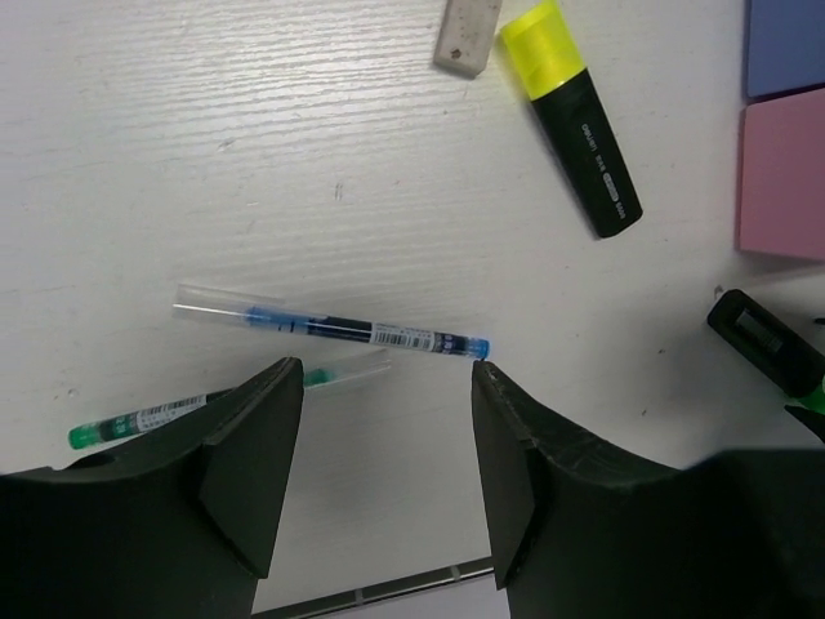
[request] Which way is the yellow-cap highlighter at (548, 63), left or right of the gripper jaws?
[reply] Right
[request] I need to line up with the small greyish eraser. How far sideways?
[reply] 0.031 meters to the right
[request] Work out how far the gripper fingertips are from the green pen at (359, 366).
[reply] ~0.090 meters
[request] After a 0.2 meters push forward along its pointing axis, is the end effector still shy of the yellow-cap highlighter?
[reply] No
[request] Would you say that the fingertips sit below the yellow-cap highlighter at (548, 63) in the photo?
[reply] Yes
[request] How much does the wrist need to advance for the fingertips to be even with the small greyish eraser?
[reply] ~0.136 meters
